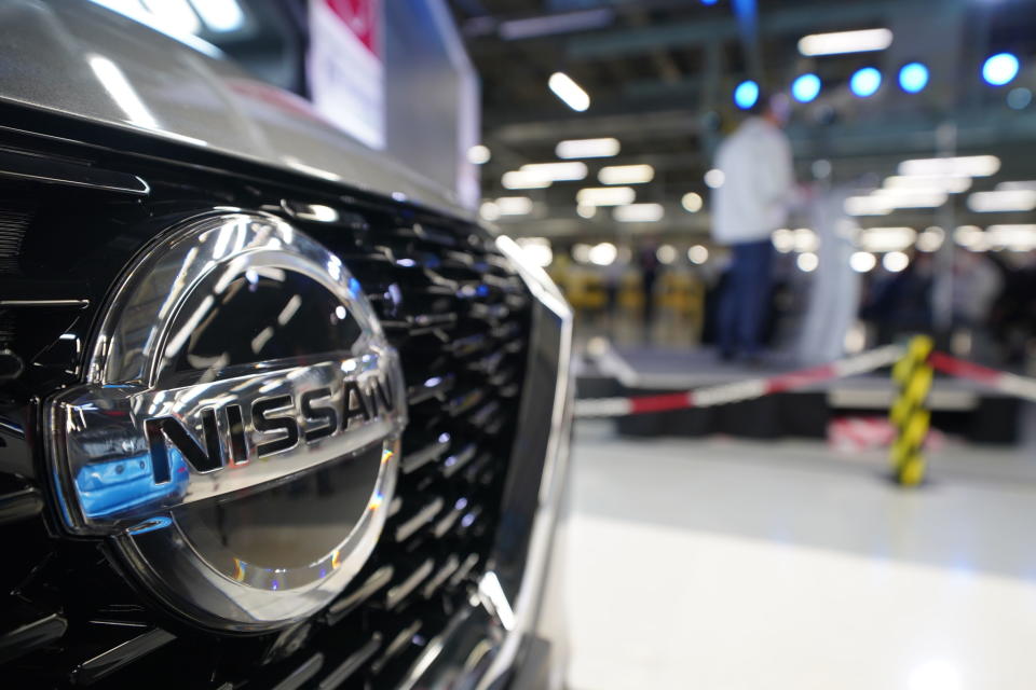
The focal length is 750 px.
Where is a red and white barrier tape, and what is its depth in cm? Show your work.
Location: (737, 387)
Endpoints: (578, 416), (902, 355)
Size in pixels = √((902 − 578)² + (416 − 355)²) = 330 px
Actual size ≈ 214.0 cm
Distance = focal length × actual size / size in pixels = 750 × 214.0 / 330 = 486.4 cm
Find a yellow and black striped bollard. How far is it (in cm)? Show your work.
Location: (911, 412)
Endpoints: (905, 485), (916, 335)
Size in pixels = √((916 − 905)² + (485 − 335)²) = 150 px
Actual size ≈ 87.4 cm
Distance = focal length × actual size / size in pixels = 750 × 87.4 / 150 = 437.0 cm
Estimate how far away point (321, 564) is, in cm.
136.6
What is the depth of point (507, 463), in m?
1.780
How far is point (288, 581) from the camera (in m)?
1.335
